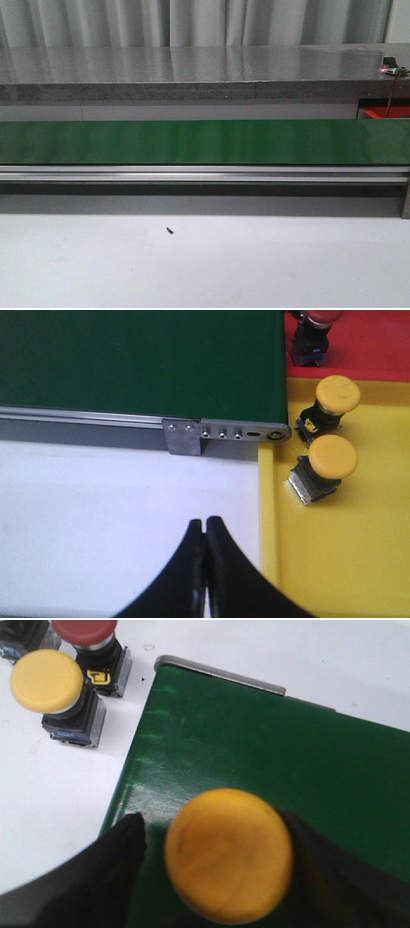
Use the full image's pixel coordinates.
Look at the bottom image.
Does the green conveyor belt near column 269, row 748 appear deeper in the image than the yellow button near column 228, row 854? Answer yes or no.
Yes.
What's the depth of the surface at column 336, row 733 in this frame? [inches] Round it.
Roughly 7 inches.
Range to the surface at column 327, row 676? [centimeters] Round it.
Roughly 28 centimeters.
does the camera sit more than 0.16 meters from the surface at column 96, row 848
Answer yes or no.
No.
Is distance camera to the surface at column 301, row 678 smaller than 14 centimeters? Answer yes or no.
No.
